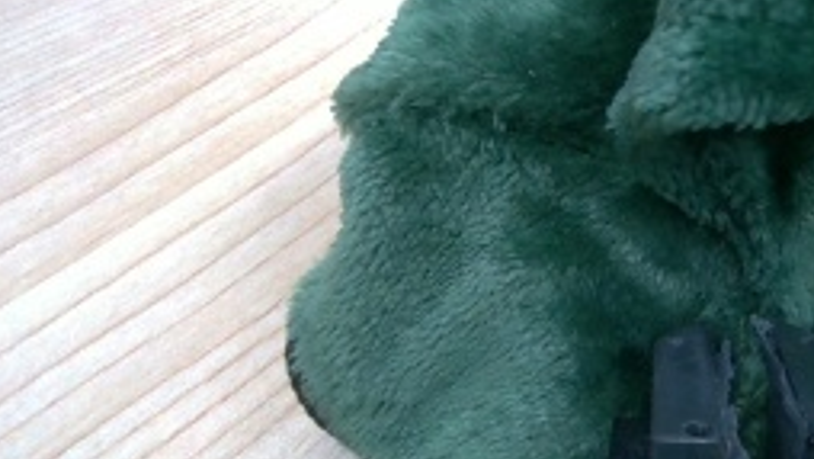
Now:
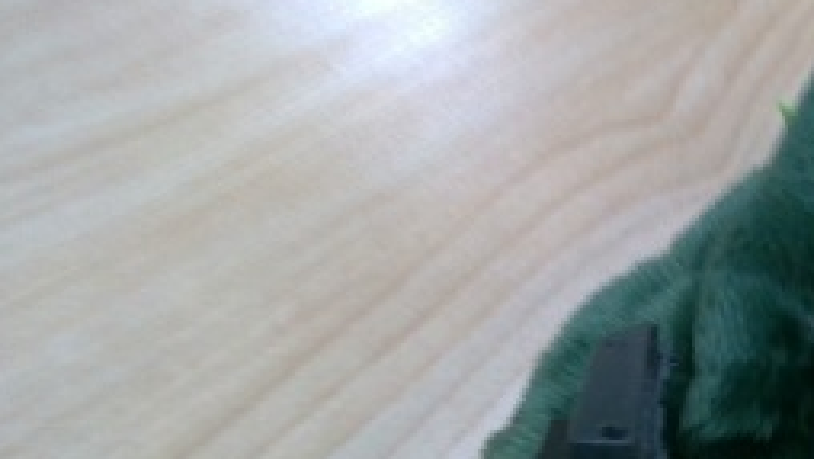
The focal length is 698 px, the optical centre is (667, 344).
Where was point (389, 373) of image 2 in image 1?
[281, 106]
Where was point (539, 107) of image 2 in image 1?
out of view
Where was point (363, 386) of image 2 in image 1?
[253, 117]
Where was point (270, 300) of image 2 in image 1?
[166, 35]
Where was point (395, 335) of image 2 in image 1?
[291, 72]
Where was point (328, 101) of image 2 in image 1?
out of view
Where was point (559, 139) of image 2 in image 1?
out of view
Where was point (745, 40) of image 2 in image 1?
out of view
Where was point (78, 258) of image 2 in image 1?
out of view
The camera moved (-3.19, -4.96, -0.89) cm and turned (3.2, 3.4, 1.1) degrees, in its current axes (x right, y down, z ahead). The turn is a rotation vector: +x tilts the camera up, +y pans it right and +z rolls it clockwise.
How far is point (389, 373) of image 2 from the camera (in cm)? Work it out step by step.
In image 1: (281, 106)
Lens distortion: small
With the camera's turn undone = (281, 106) rotated by (-3.2, -3.4, -1.1) degrees = (228, 149)
Parallax in y = 149 - 373 = -224 px
Pixels from centre = 149 - 344 = -195 px
Depth = (focal length * move down - pixels from centre * move ahead) / parallax = (698 * (-4.96) - (-195) * (-0.89)) / (-224) = (-3462.08 - 173.55) / (-224) = -3635.63 / (-224) = 16.2 cm
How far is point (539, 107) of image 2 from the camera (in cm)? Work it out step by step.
In image 1: out of view, so can't triangulate
Depth ≈ 20.4 cm
